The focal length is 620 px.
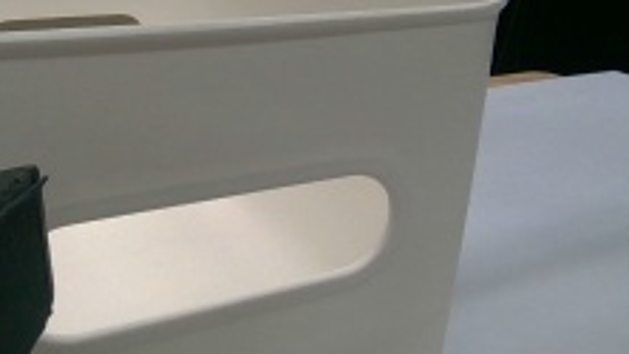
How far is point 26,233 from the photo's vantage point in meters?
0.08

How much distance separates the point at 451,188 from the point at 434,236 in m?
0.01

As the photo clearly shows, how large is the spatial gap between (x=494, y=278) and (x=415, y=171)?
178 millimetres

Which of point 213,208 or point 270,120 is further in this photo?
point 213,208

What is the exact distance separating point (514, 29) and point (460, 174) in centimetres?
150.9

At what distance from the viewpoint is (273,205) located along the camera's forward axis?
0.32 meters

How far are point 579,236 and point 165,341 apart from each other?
28.5 centimetres

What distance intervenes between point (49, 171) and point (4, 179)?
2.6 cm

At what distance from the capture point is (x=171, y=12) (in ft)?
1.16

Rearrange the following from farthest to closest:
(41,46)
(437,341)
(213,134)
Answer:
1. (437,341)
2. (213,134)
3. (41,46)

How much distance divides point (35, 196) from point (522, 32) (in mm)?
1607

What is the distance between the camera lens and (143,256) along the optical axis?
0.989 ft

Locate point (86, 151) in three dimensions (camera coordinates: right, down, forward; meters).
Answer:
(-0.042, -0.005, 0.109)

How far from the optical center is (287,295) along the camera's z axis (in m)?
0.15

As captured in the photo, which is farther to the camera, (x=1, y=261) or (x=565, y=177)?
(x=565, y=177)

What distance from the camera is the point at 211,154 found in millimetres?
121

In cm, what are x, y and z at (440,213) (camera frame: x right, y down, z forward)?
(3.3, 0.9, 16.5)

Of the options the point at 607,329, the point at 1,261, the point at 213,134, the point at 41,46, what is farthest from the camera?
the point at 607,329

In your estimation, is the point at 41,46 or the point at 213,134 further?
the point at 213,134

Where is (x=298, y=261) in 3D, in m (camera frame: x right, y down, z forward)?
(-0.008, 0.040, 0.291)

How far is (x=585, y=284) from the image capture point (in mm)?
308

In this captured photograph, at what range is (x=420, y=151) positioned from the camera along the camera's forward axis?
0.15 meters

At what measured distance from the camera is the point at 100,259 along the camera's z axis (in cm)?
29.9
